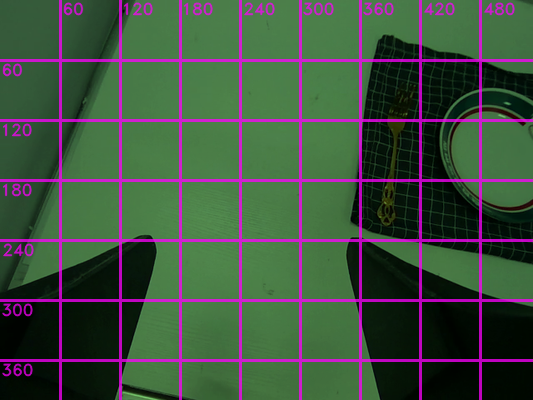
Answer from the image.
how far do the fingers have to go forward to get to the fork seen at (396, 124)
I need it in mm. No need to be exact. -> 296 mm.
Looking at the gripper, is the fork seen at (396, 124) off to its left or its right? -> Right.
